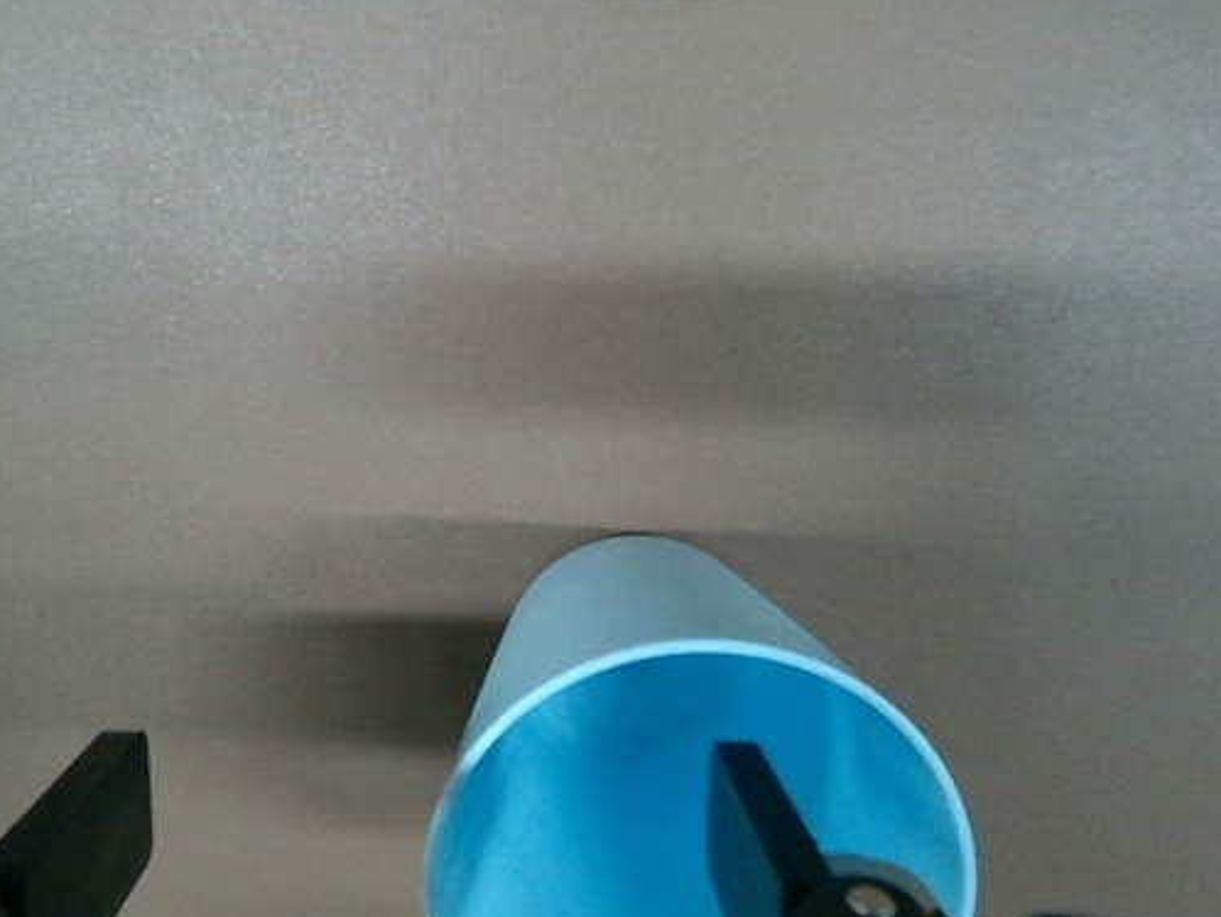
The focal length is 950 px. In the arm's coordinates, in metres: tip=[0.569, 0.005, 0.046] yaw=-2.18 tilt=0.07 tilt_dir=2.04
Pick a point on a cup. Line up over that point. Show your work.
Cup: at (567, 886)
Going straight down, the gripper lands at: (431, 791)
Gap right in the picture: about 0.023 m
Gap up in the picture: about -0.021 m
Picture right, in the arm's axes = (cos(yaw), sin(yaw)) = (cos(-2.18), sin(-2.18)) = (-0.572, -0.820)
Picture up, in the arm's axes = (-sin(yaw), cos(yaw)) = (0.820, -0.572)
Move = gap right * picture right + gap up * picture up = 0.023 * (-0.572, -0.820) + (-0.021) * (0.820, -0.572) = (-0.030, -0.007) m
Goal = tip + move = (0.569, 0.005) + (-0.030, -0.007) = (0.539, -0.002) m
Length of the move = sqrt((-0.030)^2 + (-0.007)^2) = 0.031 m
Lined up already (within 0.02 m)? 0.031 >= 0.02, so no
